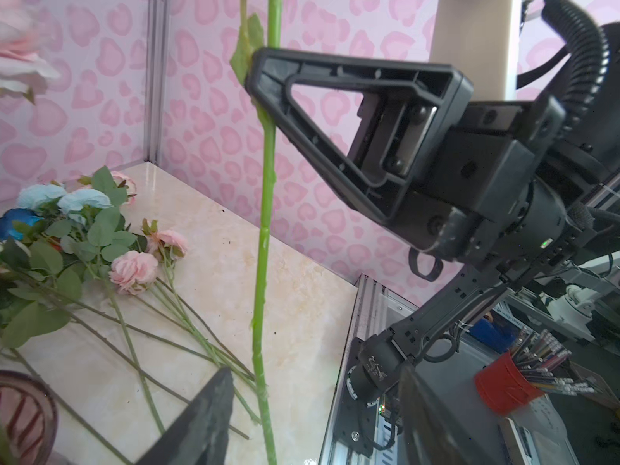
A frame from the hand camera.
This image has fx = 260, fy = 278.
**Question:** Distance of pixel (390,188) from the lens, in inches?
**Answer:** 4.6 in.

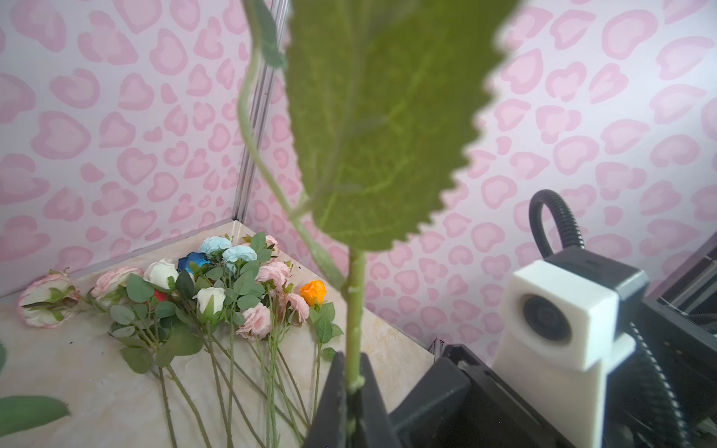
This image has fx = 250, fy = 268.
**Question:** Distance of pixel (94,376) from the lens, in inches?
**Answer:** 14.4 in.

